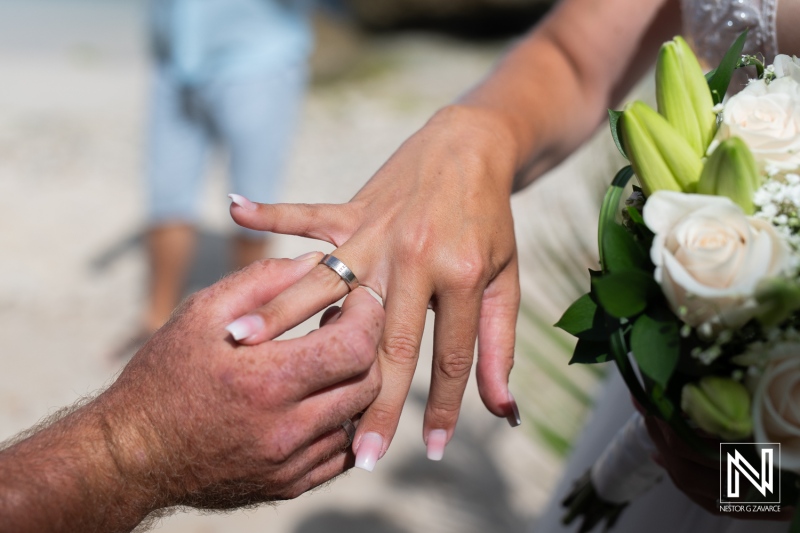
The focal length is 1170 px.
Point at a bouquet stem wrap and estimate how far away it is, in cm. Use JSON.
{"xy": [627, 464], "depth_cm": 71.8}
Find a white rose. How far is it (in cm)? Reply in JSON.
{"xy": [710, 256], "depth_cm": 50.4}
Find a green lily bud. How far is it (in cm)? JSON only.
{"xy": [685, 95], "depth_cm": 56.3}
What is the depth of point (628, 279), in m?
0.536
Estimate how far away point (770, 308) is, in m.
0.500
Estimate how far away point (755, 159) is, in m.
0.538
